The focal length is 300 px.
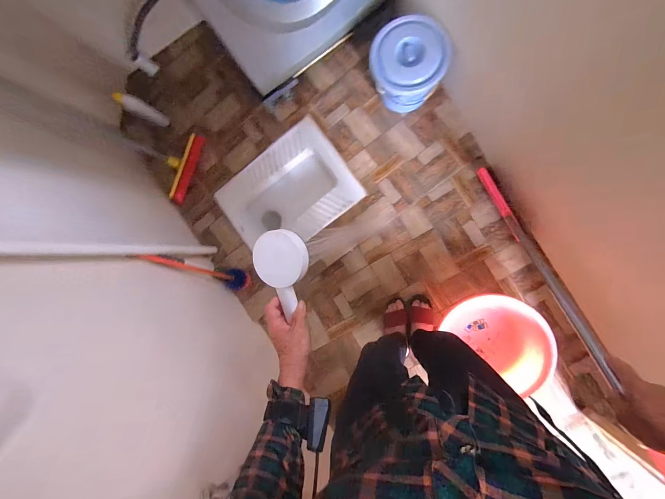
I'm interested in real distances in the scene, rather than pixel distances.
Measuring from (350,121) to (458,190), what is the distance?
1.695 ft

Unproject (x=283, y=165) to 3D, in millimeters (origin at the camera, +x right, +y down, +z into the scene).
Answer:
(-209, -356, 1251)

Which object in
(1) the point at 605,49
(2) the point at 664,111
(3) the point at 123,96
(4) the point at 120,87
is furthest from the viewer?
(4) the point at 120,87

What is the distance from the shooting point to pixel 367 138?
1181 mm

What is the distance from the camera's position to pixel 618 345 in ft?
3.038

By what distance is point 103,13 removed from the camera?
127.3 cm

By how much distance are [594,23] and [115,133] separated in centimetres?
190.9

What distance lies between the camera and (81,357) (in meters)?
0.636

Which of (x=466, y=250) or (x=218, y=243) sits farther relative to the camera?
(x=218, y=243)

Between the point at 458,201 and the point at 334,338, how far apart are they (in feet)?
2.480

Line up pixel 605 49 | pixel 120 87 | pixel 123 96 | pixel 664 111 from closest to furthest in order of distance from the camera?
pixel 664 111
pixel 605 49
pixel 123 96
pixel 120 87

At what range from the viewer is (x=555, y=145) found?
101.3cm

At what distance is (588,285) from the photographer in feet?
3.203

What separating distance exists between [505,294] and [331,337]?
0.713 m

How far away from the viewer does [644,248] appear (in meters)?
0.807

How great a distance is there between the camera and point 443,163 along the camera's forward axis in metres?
1.155

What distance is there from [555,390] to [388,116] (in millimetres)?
1222

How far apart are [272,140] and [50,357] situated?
1.009 metres

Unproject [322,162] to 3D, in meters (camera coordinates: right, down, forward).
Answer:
(-0.044, -0.363, 1.231)

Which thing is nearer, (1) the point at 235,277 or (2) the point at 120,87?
(1) the point at 235,277

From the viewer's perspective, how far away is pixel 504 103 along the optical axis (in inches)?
45.46

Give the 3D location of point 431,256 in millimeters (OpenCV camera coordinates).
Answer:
(397, 28, 1185)

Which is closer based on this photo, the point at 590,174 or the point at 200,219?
the point at 590,174
